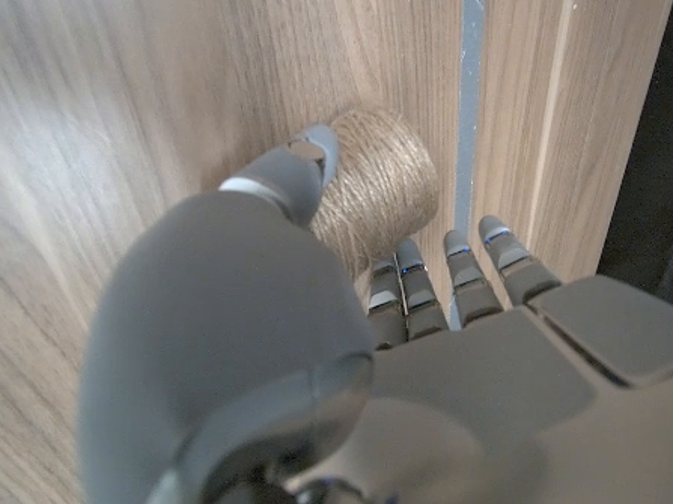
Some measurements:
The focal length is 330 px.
Out of the surface at (146, 112) and the surface at (548, 14), the one further from the camera is the surface at (548, 14).
Measured from the camera, the surface at (523, 71) is 9.5 inches away.
The range from the camera to the surface at (280, 38) is 6.7 inches.
Of the surface at (112, 8) and the surface at (499, 54), the one sitting further away is the surface at (499, 54).
The surface at (437, 101) sits 8.7 inches from the camera.
Going straight from the surface at (523, 71) to the surface at (112, 8) covers 10.0 inches.
